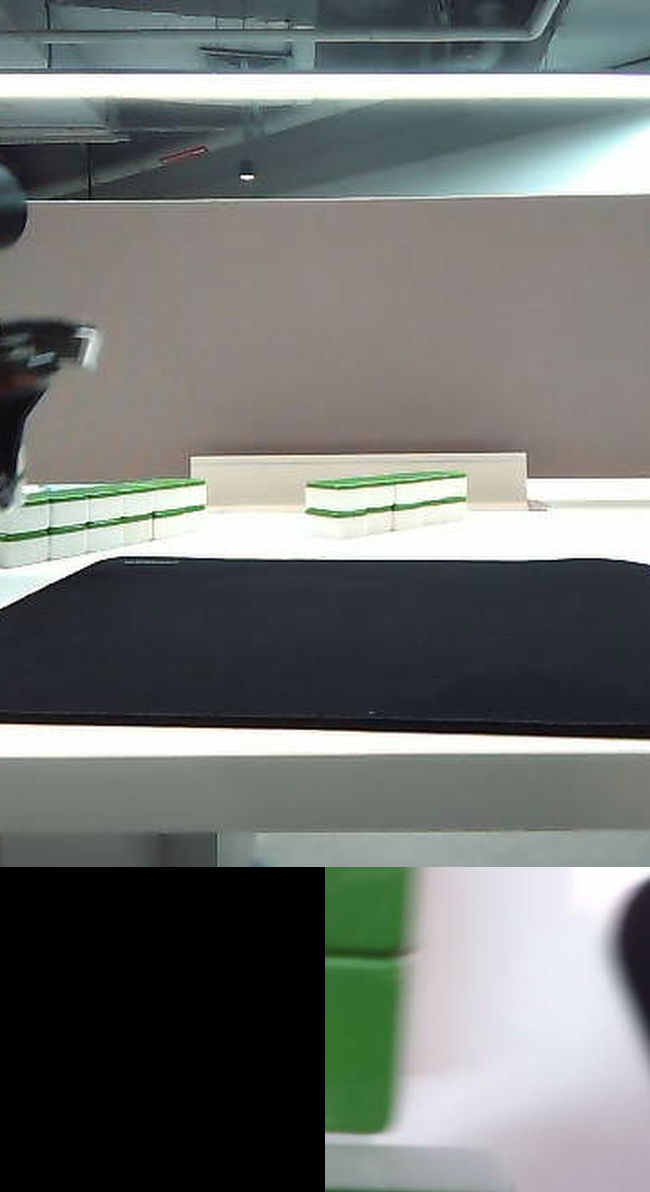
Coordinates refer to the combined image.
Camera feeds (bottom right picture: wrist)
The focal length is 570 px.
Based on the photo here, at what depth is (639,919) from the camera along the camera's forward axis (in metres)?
0.14

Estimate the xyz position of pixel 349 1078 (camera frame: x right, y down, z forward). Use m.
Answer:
(-0.025, 0.009, 0.102)

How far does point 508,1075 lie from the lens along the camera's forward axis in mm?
150

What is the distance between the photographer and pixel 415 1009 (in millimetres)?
145

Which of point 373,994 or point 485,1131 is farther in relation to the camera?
point 485,1131

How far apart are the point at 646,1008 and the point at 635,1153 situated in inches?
1.54

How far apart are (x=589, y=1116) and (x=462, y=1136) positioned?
3.3 cm

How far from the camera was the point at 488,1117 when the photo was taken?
15.2 cm

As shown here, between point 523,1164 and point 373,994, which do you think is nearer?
point 373,994

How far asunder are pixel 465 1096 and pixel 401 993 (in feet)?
0.18

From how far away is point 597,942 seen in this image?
0.468 feet

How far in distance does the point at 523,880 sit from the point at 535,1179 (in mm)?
78

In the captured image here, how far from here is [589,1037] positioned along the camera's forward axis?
0.487ft

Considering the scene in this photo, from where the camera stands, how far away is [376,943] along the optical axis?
0.10 metres

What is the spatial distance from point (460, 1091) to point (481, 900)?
1.92 inches

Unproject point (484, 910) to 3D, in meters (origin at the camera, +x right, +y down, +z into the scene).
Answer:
(-0.001, -0.029, 0.140)

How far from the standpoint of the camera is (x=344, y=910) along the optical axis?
0.10 metres

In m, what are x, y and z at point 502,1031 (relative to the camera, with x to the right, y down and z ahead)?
(0.004, 0.000, 0.147)

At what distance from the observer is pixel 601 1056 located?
0.15 metres

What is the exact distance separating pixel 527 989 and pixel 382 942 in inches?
2.20

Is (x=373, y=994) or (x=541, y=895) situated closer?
(x=373, y=994)
